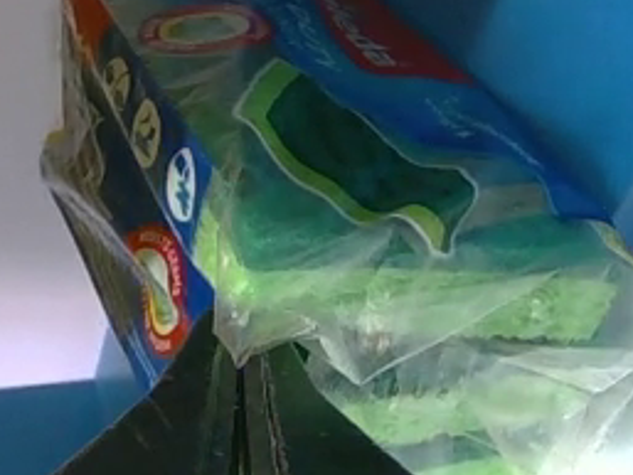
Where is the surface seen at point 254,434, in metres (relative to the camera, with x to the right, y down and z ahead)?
(-0.006, 0.020, 0.097)

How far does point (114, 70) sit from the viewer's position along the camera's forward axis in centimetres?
17.8

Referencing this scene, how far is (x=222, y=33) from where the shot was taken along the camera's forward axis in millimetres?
179

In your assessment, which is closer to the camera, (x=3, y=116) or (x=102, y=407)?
(x=3, y=116)

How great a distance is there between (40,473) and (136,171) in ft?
1.086

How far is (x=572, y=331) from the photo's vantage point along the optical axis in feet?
0.498

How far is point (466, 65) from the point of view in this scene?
0.210 metres

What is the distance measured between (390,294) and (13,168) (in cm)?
33.3

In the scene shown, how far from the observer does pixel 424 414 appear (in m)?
0.148

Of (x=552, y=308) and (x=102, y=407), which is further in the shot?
(x=102, y=407)

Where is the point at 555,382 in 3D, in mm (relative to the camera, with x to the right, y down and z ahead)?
(37, 23, 154)

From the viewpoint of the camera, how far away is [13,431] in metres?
0.469

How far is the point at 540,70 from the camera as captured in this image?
18.8 cm

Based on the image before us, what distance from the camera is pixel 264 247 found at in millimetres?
133

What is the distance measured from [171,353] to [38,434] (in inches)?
13.61

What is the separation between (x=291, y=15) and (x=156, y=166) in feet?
0.168

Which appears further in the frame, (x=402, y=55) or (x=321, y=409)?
(x=402, y=55)

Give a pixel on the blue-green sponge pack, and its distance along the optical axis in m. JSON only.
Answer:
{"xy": [355, 232], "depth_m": 0.139}
